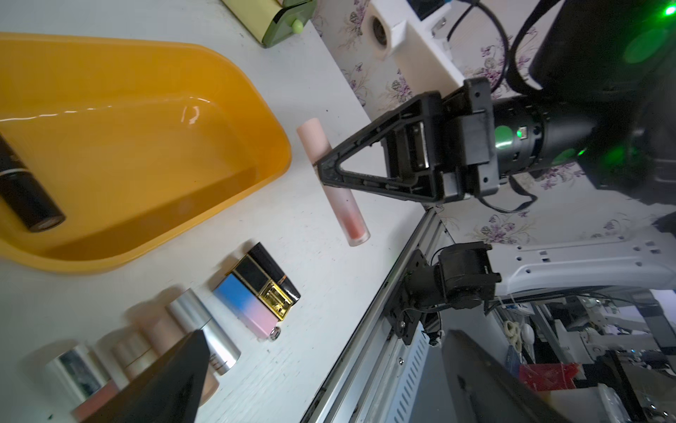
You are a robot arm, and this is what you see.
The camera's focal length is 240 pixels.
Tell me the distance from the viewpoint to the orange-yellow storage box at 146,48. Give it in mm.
215

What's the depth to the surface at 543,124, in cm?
16.1

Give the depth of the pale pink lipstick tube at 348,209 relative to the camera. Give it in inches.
6.8

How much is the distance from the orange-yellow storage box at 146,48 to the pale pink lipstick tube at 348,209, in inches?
9.1

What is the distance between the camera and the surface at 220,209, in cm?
20.8

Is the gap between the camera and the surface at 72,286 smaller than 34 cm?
yes

